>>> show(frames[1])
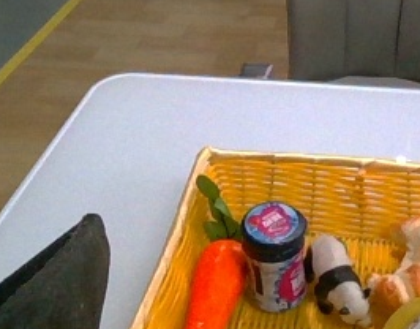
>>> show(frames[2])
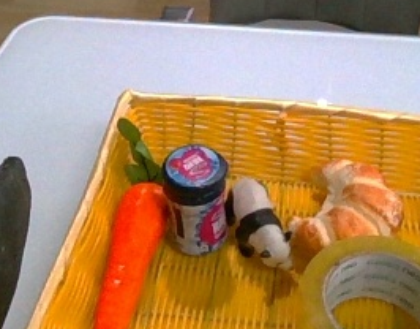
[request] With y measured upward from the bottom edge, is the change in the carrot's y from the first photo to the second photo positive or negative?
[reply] positive
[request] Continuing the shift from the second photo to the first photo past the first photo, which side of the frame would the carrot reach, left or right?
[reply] right
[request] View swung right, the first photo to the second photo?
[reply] yes
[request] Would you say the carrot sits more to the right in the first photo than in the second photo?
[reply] yes
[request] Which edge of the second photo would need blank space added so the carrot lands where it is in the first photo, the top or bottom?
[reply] top
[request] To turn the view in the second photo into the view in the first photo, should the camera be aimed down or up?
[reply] up
